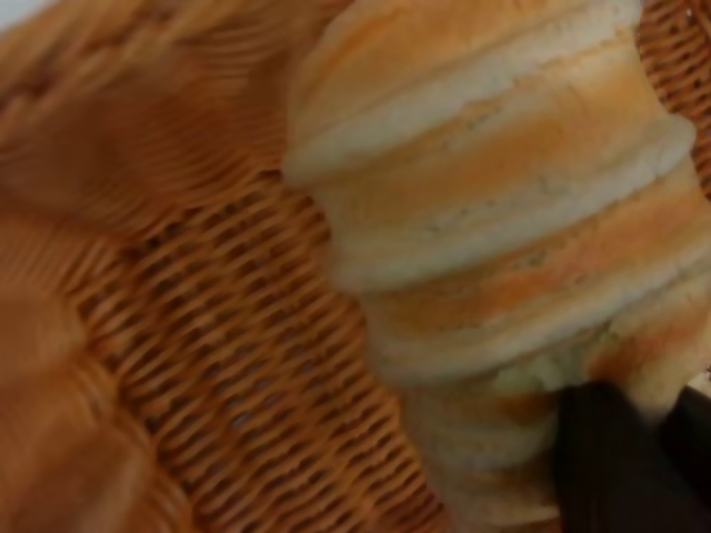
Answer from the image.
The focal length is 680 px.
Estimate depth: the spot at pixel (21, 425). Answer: 155 millimeters.
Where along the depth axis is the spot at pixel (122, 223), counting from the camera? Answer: 163 millimeters.
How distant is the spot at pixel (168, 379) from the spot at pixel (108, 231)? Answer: 38 millimeters.
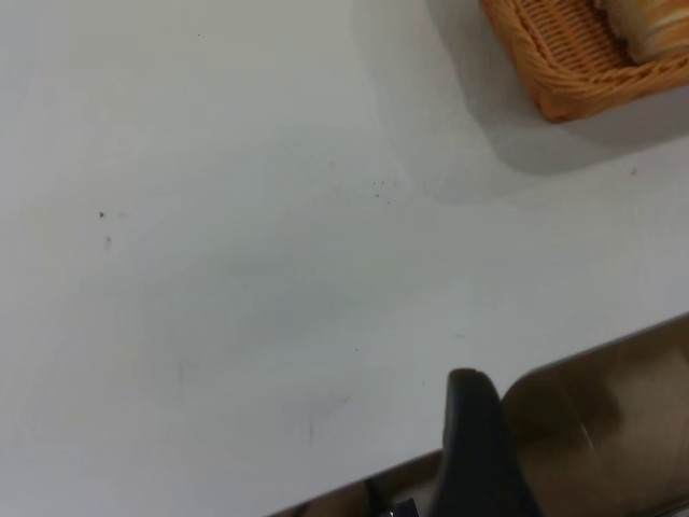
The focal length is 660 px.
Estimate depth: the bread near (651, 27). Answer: 422 millimeters.
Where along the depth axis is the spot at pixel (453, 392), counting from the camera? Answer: 115 millimeters.
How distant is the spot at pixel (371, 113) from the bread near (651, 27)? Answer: 185 millimeters.
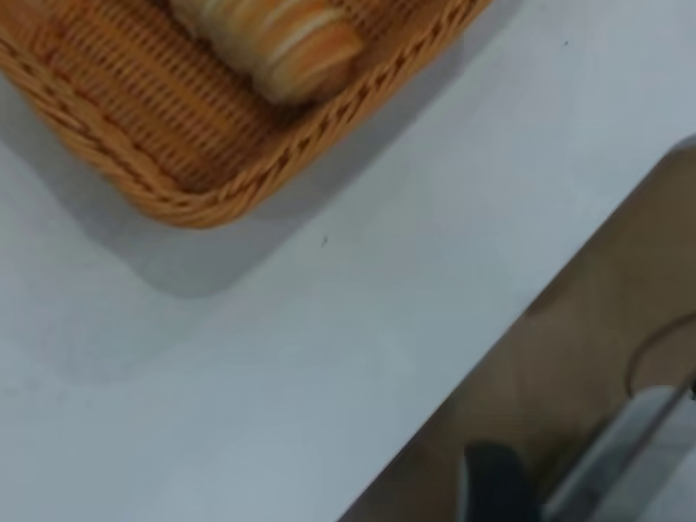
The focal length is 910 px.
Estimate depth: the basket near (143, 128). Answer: 451 millimeters.
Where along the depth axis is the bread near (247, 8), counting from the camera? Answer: 424 millimeters.
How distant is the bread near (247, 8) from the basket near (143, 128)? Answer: 79 millimeters.
